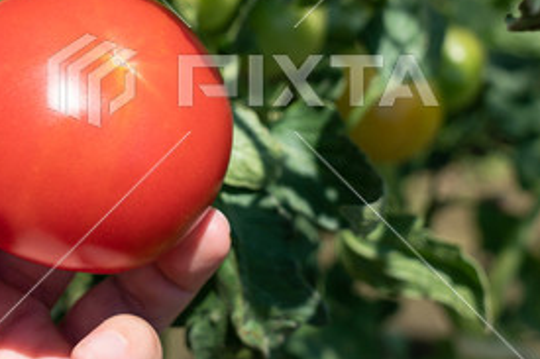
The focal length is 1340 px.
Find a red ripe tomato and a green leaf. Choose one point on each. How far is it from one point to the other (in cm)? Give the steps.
Red ripe tomato: at (83, 126), depth ~ 36.8 cm
Green leaf: at (266, 271), depth ~ 43.2 cm
Gap across the image ~ 7.1 cm
Depth gap = 43.2 - 36.8 = 6.4 cm
Distance = sqrt(gap across the image**2 + depth gap**2) = sqrt(7.1**2 + 6.4**2) = 9.6 cm
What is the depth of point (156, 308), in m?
0.446
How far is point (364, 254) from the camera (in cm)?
46.4
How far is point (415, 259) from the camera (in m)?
0.447
